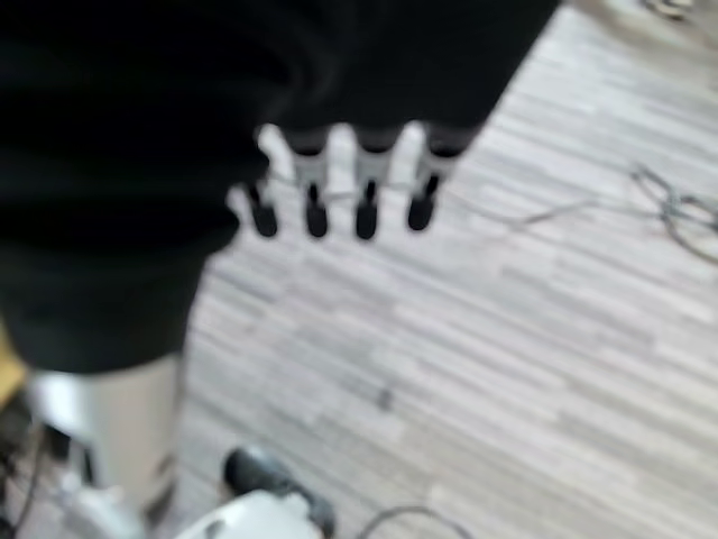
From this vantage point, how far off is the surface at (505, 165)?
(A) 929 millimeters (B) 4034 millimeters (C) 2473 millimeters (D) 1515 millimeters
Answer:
A
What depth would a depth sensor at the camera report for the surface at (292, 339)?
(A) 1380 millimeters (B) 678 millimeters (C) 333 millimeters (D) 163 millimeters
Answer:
B
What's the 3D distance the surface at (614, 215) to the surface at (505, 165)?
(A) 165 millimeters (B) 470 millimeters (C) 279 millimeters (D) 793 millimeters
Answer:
C
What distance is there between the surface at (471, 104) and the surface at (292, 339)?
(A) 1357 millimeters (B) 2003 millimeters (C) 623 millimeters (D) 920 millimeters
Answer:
C
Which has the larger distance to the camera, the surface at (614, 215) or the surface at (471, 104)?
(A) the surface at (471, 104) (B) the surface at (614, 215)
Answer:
B
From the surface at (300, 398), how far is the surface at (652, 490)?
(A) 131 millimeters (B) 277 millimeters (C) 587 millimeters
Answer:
C
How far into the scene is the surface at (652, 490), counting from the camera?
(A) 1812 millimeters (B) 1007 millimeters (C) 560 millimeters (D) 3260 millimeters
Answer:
C
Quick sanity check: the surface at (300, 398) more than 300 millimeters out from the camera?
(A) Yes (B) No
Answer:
A
